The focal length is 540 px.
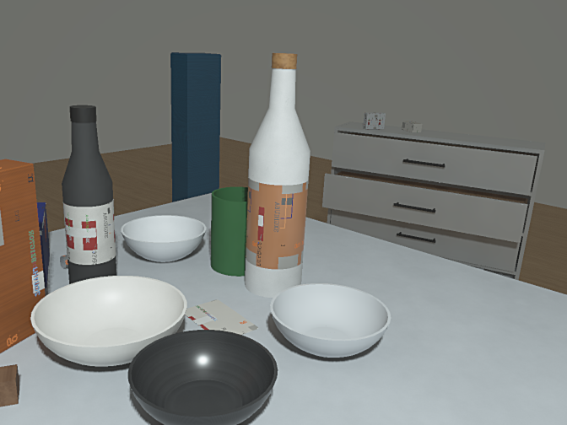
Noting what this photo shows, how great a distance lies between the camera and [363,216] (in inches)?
96.72

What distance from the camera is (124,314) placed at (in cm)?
61.0

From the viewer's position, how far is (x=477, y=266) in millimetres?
2307

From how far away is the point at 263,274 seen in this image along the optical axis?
2.247ft

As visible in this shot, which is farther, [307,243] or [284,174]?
[307,243]

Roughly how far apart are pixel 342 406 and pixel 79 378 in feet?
0.821

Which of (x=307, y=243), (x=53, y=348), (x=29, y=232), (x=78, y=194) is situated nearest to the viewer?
(x=53, y=348)

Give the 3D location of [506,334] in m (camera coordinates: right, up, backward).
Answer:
(0.260, -0.142, -0.638)

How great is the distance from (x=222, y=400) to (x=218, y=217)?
0.300 meters

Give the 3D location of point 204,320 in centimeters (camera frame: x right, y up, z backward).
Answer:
(-9.2, -12.6, -62.7)

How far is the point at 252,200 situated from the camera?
0.669 metres

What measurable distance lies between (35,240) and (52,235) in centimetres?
32.1

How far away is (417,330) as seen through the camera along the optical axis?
0.635 meters

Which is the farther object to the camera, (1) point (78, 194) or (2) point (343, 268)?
(2) point (343, 268)

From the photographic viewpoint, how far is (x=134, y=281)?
622 millimetres

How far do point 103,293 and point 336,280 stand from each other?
0.314 meters

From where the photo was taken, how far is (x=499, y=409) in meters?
0.504
